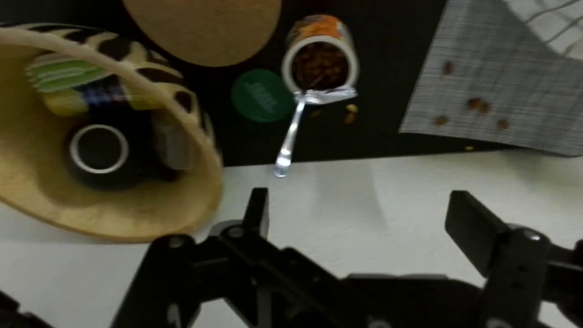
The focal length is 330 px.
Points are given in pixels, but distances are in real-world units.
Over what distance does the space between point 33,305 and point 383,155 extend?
55.5cm

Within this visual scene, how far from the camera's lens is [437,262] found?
43.4 cm

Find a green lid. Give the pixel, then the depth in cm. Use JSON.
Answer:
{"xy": [262, 96], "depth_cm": 46.8}

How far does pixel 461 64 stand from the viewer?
0.436m

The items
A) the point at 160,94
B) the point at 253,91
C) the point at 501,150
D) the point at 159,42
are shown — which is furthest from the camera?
the point at 501,150

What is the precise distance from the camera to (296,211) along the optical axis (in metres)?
0.505

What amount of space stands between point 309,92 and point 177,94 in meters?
0.153

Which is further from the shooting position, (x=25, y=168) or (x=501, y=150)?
(x=501, y=150)

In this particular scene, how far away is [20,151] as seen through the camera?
1.402 feet

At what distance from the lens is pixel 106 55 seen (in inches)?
11.14

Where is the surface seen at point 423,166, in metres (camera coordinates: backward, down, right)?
(-0.538, 0.002, 0.208)

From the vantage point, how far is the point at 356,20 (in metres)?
0.402

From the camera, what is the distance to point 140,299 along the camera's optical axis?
0.084m

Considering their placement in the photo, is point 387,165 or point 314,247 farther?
point 387,165

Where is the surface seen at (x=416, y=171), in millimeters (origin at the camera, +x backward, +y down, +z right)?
(-531, 11, 195)

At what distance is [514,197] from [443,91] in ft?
0.618

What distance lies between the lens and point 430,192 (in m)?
0.504

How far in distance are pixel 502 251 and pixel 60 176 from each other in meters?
0.529
